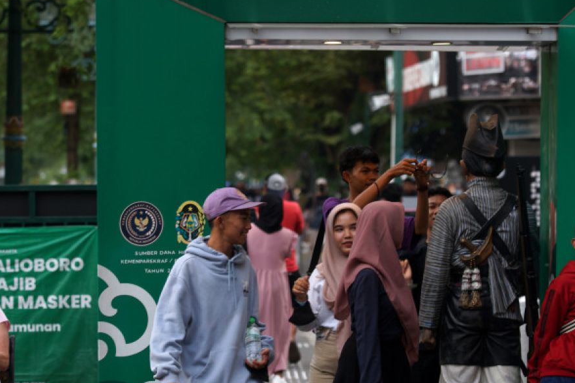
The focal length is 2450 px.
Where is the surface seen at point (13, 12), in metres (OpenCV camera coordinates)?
(-3.37, -2.20, 30.08)

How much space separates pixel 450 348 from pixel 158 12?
2.70 meters

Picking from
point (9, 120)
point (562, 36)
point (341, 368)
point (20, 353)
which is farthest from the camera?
point (9, 120)

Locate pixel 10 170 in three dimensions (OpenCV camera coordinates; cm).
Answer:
(-349, -27, 3085)

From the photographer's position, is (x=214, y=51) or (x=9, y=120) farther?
(x=9, y=120)

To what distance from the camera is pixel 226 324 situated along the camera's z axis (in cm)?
1219

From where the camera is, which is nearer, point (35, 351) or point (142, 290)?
point (142, 290)

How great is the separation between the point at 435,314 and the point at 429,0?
6.59 feet

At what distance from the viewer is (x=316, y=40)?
581 inches

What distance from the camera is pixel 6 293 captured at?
772 inches

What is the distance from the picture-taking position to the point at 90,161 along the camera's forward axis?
69.7m

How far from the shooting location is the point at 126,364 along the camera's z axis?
14683 mm

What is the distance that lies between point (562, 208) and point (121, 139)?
267 centimetres

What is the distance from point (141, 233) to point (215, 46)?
3.94 feet

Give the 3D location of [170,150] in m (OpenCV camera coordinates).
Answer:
(-0.70, -0.25, 14.57)

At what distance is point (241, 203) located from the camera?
12.0 m

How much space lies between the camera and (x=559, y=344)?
44.1ft

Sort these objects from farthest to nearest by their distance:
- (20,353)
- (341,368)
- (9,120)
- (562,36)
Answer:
(9,120) > (20,353) > (562,36) > (341,368)

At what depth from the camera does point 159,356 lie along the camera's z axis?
38.5ft

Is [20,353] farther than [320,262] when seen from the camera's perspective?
Yes

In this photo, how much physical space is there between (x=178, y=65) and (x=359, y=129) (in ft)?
188

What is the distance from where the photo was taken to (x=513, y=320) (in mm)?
13514

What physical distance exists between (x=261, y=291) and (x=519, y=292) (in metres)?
10.6
